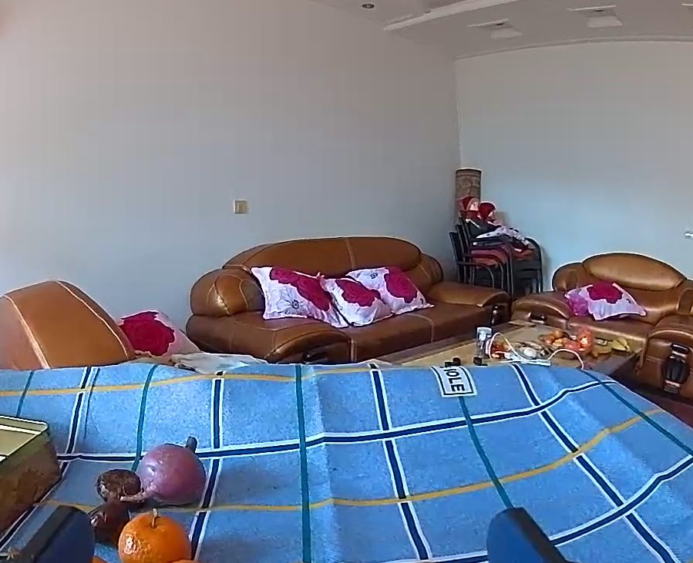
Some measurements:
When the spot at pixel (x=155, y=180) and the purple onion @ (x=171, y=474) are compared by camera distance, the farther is the spot at pixel (x=155, y=180).
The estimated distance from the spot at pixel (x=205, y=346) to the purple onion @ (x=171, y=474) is 2.28 m.
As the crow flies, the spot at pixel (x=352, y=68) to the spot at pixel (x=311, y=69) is 0.43 m.
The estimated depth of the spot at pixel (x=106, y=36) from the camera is 2.31 m.
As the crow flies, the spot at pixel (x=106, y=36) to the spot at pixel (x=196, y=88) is 0.68 m.
